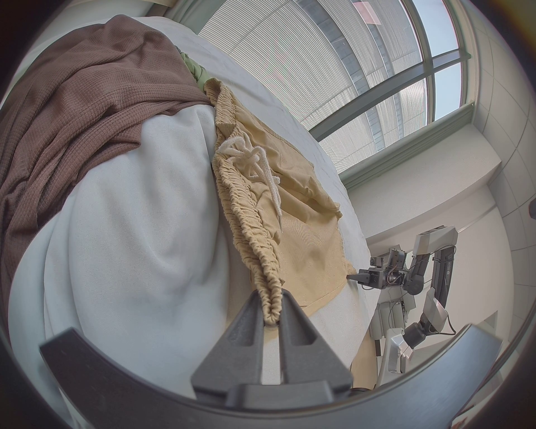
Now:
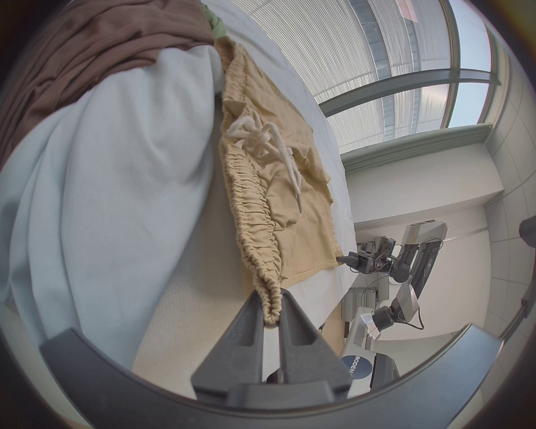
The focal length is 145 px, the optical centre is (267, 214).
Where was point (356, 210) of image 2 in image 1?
[365, 225]
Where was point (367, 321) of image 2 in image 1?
[398, 342]
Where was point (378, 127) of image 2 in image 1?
[367, 137]
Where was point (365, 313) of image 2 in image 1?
[395, 335]
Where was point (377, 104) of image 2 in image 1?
[361, 116]
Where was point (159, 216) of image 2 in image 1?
[187, 334]
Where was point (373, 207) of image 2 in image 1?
[380, 219]
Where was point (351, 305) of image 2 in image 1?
[378, 321]
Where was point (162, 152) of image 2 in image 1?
[172, 260]
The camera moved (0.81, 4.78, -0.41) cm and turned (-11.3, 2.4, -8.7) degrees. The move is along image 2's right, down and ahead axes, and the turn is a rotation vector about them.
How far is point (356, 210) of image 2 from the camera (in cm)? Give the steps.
Match in image 1: (365, 225)
Lens distortion: too large to triangulate
Depth ≈ 186.1 cm
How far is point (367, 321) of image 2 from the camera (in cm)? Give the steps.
Match in image 1: (398, 342)
Lens distortion: too large to triangulate
Depth ≈ 36.6 cm
